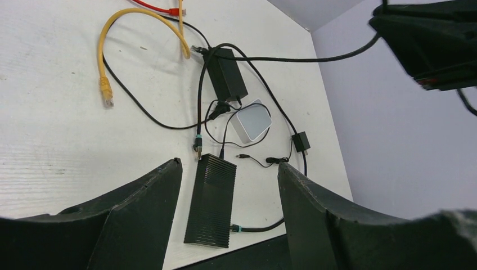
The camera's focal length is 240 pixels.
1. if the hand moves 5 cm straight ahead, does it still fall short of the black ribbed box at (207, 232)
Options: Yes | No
No
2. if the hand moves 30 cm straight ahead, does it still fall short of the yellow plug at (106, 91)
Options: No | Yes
No
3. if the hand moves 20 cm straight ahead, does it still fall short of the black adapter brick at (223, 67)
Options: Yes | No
Yes
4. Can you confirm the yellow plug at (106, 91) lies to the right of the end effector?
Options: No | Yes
No
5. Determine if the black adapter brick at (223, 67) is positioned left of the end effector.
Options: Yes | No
Yes
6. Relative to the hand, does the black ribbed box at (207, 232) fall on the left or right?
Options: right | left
left
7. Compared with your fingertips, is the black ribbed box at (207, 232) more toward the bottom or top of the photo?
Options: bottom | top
bottom
